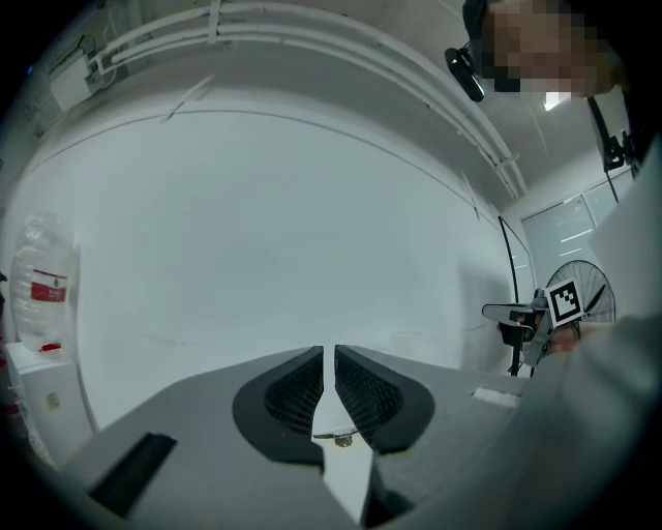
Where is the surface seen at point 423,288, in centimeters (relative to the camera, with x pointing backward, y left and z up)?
(-68.8, -44.7, -10.4)

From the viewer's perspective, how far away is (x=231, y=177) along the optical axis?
51.2 centimetres

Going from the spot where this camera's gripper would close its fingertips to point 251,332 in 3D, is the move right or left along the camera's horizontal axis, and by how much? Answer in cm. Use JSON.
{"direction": "left", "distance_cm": 24.5}

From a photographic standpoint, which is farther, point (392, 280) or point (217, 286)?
point (392, 280)

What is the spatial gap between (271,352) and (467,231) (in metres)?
1.546

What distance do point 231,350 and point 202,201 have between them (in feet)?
1.726

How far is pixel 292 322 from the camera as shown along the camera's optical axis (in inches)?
18.28

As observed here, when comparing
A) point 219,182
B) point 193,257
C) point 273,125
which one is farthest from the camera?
point 273,125

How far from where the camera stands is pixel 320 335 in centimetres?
48.1

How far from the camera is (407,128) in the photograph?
4.117ft

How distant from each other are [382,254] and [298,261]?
356 millimetres

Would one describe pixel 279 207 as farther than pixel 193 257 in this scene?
Yes

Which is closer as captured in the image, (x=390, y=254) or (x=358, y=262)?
(x=358, y=262)

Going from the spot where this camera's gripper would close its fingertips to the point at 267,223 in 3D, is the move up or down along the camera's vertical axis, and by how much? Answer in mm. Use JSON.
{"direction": "up", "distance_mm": 209}

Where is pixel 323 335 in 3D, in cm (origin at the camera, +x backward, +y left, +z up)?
(-48.4, 2.6, -22.6)

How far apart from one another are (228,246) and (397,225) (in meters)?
0.740

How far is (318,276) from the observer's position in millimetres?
530

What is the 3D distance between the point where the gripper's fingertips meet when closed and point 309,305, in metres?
0.401

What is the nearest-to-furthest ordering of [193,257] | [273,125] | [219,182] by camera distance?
[193,257] → [219,182] → [273,125]

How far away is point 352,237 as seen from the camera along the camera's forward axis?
619 millimetres

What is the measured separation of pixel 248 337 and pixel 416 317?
664 millimetres

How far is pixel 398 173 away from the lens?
2.890 ft

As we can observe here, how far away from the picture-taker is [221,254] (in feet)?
1.451

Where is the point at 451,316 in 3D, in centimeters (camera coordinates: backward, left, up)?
(-72.1, -66.9, -27.5)

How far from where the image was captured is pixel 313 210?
59.4cm

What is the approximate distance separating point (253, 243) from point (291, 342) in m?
0.340

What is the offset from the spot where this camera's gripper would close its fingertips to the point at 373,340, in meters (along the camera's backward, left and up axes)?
(-0.427, -0.150, -0.218)
